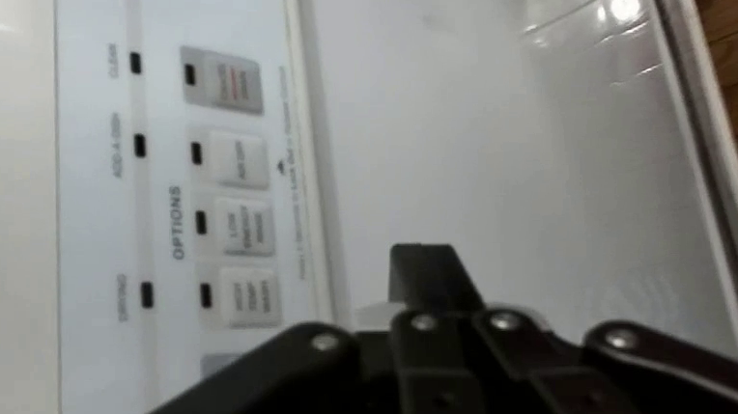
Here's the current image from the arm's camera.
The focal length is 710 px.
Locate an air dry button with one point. (240,158)
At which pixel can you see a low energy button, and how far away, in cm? (245,226), 18.0cm
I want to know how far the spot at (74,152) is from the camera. about 15.4cm
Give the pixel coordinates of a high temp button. (251,296)
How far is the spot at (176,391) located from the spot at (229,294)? about 2.7cm
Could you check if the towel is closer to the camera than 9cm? The camera can't see the towel from here.
